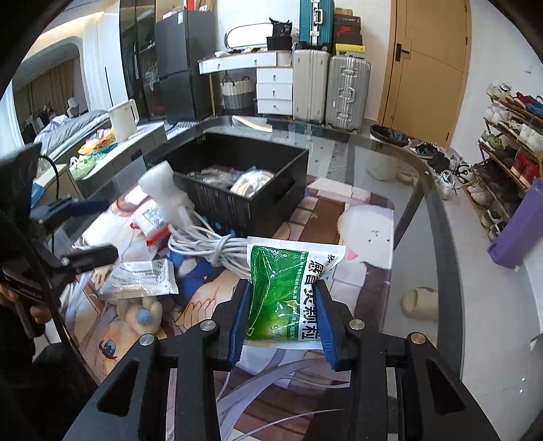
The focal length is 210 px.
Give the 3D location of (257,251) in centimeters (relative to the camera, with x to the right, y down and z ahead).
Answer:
(-1.6, 1.1, 13.8)

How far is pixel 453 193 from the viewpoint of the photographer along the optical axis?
1018 mm

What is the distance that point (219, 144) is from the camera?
0.294 meters

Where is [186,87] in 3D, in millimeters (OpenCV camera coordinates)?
(-1016, -1583, 1637)

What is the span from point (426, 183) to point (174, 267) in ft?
1.573

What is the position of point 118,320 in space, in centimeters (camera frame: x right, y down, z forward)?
(-17.3, 9.1, 15.5)

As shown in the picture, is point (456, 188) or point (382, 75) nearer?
point (456, 188)

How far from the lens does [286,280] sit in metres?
0.119

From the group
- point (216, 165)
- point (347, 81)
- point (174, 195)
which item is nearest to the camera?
point (174, 195)

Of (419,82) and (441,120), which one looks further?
(441,120)

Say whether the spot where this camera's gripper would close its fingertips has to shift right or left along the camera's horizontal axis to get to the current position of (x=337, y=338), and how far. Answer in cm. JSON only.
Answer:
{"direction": "right", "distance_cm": 2.1}

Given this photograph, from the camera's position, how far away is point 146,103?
1.957 m

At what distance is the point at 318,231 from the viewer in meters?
0.246

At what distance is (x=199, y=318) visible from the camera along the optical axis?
0.171m

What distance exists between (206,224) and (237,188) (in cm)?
6.7

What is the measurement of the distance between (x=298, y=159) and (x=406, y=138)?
1144 millimetres

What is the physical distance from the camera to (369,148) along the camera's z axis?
487 mm

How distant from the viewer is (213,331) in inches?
2.89

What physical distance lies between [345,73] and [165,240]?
179.8 centimetres

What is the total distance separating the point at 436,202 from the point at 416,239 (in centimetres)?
14.3

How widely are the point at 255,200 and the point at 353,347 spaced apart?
137 millimetres

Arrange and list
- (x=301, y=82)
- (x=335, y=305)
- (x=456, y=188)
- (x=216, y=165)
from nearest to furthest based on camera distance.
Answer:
(x=335, y=305) < (x=216, y=165) < (x=456, y=188) < (x=301, y=82)

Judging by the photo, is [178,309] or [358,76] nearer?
[178,309]

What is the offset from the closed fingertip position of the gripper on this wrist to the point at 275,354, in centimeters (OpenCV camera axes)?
(-0.6, 6.2, 2.3)

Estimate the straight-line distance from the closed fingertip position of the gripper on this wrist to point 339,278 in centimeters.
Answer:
9.4

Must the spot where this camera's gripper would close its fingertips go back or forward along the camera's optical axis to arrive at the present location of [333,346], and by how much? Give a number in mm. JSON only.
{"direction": "back", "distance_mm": 58}

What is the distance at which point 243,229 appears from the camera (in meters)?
0.204
